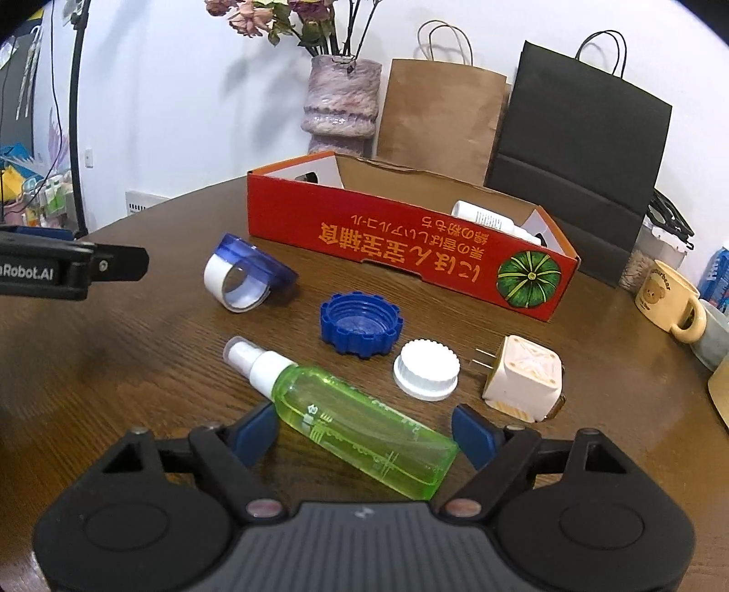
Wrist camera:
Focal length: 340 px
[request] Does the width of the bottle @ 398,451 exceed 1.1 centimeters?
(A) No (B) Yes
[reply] B
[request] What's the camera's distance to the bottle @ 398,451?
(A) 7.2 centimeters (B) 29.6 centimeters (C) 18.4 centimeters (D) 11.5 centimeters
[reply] D
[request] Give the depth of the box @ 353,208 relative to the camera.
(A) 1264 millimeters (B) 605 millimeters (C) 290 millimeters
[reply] C
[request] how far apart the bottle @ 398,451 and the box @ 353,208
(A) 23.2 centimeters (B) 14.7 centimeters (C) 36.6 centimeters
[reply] A
